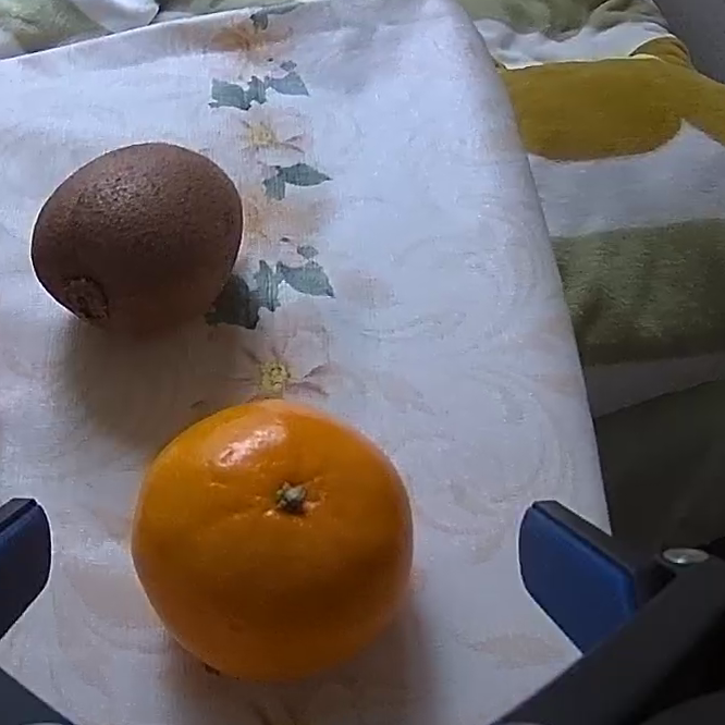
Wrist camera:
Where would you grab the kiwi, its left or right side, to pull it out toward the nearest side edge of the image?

left

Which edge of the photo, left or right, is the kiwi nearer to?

left

